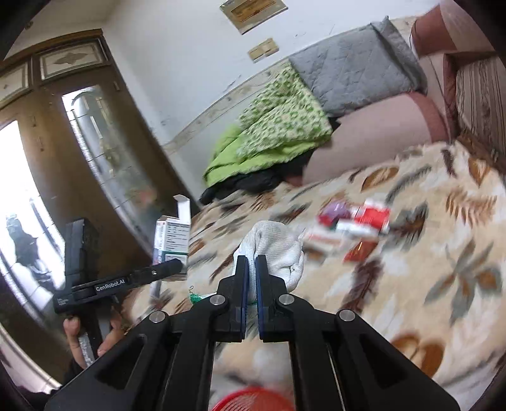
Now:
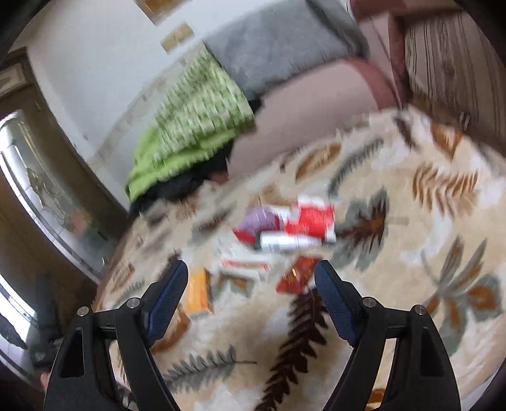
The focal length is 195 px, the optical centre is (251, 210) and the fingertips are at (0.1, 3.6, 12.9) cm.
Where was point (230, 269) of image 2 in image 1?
[312, 242]
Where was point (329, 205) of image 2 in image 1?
[386, 208]
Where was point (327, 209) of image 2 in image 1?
[385, 211]
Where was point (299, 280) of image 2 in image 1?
[361, 254]
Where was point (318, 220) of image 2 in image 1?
[378, 218]
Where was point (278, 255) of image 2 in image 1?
[347, 237]
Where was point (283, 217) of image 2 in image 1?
[353, 211]
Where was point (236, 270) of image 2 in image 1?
[317, 243]
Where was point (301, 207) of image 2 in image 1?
[366, 207]
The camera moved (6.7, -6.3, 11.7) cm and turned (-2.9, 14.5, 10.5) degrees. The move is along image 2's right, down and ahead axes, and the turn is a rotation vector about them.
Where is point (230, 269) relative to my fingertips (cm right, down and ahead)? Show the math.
Match in image 1: (312, 242)
Lens distortion: small
Corrected for the turn = (312, 242) rotated by (2.9, -14.5, -10.5) degrees = (264, 224)
Shift in y = 224 - 269 = -45 px
Pixels from centre = 224 - 210 = 14 px
Depth = (focal length * move down - pixels from centre * move ahead) / shift = (195 * (-6.3) - 14 * 11.7) / (-45) = (-1228.5 - 163.8) / (-45) = -1392.3 / (-45) = 30.9 cm
Right of the camera ~ -3.5 cm
Down from the camera ~ 9.8 cm
Offset = (right, down, depth) - fingertips = (-3.5, 9.8, 30.9) - (0.1, 3.6, 12.9) = (-3.6, 6.2, 18.0) cm
If I closed now, would that point be between the fingertips? no
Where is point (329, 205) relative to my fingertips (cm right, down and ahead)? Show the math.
Match in image 1: (386, 208)
Lens distortion: too large to triangulate
Depth ~ 32.2 cm
Right of the camera ~ 13.5 cm
Down from the camera ~ -0.9 cm
Offset = (right, down, depth) - fingertips = (13.5, -0.9, 32.2) - (0.1, 3.6, 12.9) = (13.4, -4.5, 19.3) cm
If I closed now, would that point be between the fingertips? no
